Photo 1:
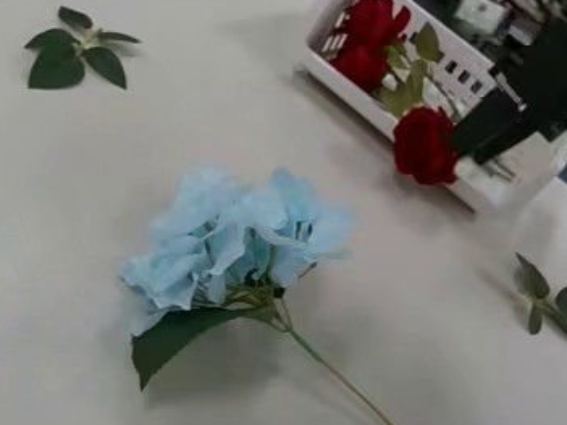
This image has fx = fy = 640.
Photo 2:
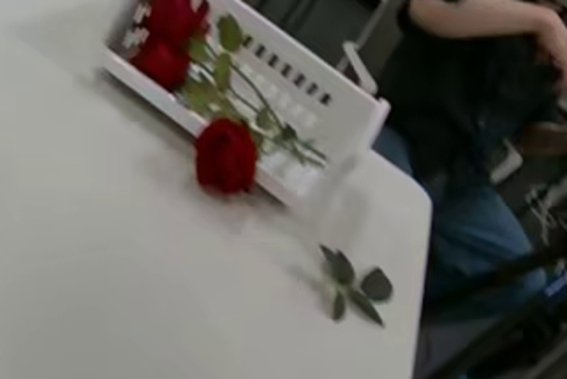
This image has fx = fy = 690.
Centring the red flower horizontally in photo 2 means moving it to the right.
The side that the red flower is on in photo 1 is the right.
